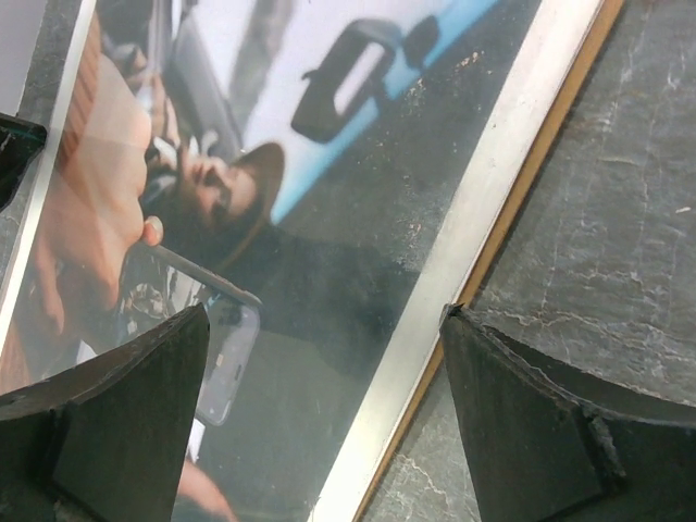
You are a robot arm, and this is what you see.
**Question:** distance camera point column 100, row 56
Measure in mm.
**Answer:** That's 278 mm.

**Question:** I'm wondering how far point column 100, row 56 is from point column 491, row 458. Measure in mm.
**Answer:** Just about 303 mm.

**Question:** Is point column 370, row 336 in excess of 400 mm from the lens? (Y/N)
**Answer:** N.

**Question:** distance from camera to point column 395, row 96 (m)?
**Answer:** Maybe 0.179 m.

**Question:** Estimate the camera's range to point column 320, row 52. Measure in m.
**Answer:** Estimated at 0.198 m.

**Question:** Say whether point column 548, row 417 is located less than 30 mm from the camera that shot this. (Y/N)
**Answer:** N.

